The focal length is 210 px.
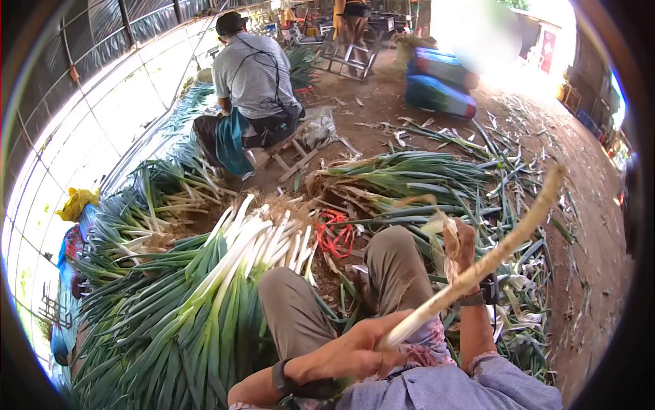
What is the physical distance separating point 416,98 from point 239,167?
4.804 ft

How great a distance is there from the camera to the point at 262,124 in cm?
90.0

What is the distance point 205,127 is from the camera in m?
0.989

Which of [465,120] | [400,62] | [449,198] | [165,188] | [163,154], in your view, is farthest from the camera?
[400,62]

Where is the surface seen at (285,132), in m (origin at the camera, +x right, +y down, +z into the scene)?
(-0.165, -0.357, 0.955)

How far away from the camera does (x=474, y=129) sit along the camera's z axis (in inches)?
51.74

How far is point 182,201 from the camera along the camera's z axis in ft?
3.761

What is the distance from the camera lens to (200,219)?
1.108 m

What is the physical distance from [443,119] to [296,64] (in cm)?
130.3

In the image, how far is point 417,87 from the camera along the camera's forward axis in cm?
137.8

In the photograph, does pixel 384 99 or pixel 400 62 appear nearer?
pixel 384 99

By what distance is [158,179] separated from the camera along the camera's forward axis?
1.195 metres

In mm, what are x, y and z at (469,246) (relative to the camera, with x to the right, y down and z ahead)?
(270, 71, 304)

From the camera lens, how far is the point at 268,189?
1214 millimetres

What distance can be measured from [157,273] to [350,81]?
7.393 feet

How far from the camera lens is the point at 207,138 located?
1.025 metres

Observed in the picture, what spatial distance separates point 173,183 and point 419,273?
1.565 metres

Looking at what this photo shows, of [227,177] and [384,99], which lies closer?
[227,177]

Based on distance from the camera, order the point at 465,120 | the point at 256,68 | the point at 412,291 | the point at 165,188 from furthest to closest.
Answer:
the point at 465,120, the point at 165,188, the point at 256,68, the point at 412,291

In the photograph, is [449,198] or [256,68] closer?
[256,68]

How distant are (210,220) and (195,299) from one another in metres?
0.678

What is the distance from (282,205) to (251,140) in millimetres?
379

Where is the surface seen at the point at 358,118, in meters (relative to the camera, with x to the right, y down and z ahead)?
(0.295, -0.677, 1.502)
